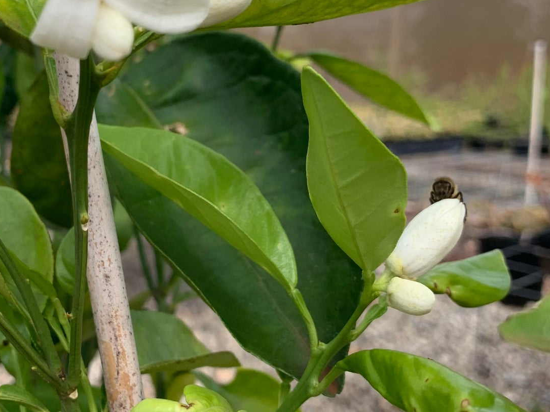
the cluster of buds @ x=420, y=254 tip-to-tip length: 2 centimetres.
